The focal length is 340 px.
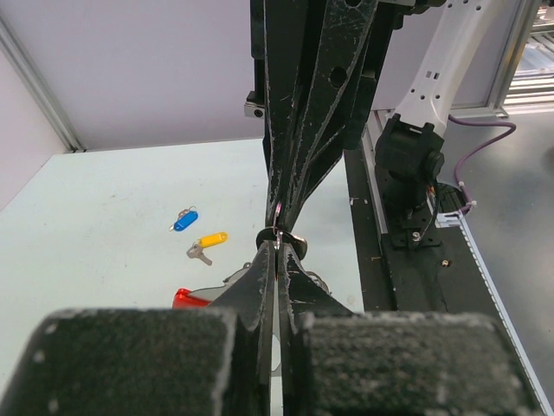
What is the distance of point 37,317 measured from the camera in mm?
495

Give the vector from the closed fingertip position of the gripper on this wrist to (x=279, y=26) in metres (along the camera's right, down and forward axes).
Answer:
(0.001, -0.102, 0.004)

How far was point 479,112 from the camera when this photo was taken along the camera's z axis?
73.3 cm

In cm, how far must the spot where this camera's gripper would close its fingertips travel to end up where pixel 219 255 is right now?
40.1

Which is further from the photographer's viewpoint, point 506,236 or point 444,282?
point 506,236

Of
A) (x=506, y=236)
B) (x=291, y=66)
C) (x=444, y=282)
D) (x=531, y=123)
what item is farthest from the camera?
(x=531, y=123)

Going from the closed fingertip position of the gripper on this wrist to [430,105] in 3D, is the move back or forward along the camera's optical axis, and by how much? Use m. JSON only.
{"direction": "forward", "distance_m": 0.287}

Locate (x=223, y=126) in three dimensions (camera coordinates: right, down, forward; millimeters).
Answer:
(-139, -207, 832)

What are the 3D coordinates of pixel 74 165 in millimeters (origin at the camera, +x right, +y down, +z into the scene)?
(-482, -106, 788)

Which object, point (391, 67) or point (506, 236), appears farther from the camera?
point (391, 67)

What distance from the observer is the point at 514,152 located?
0.62m

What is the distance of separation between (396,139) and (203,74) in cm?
48.1

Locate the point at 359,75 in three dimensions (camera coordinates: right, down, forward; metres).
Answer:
(0.041, -0.070, 0.175)

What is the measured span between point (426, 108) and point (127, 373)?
1.577 feet

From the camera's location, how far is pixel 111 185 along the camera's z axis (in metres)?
0.71

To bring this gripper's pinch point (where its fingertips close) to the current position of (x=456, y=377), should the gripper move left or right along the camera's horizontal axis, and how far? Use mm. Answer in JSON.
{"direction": "right", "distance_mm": 18}

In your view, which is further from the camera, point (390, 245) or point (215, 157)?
point (215, 157)

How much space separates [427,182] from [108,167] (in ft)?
2.17

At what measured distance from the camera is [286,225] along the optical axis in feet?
0.56

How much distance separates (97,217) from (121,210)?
4.7 cm

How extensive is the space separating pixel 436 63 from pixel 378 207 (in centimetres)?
22.8

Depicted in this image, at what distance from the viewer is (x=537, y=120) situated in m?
0.69

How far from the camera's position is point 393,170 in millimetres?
485

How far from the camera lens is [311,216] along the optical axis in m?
0.57

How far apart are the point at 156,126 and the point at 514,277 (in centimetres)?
79.8

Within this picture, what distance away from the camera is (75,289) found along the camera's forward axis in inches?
20.60

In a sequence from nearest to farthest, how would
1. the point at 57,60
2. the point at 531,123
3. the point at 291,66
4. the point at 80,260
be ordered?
the point at 291,66
the point at 80,260
the point at 531,123
the point at 57,60
